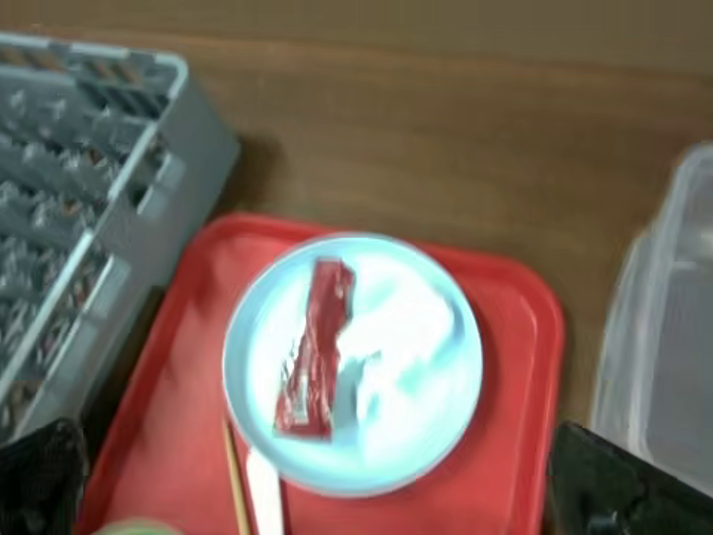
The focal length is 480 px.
How far is point (539, 234) from me, looking through this camera?
Roughly 37.8 cm
Straight-line distance, point (18, 242) to the plate located at (410, 373)?
Roughly 38.6 cm
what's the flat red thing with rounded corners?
it's a red tray.
Are the camera and point (18, 242) more than 80 cm apart? (yes/no)
No
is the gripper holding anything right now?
nothing that i can see
ok so point (168, 130) and point (342, 45), which one is further away from the camera in this shot
Point (342, 45)
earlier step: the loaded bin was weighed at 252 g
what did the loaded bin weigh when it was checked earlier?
it weighed 252 g.
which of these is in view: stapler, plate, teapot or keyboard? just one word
plate
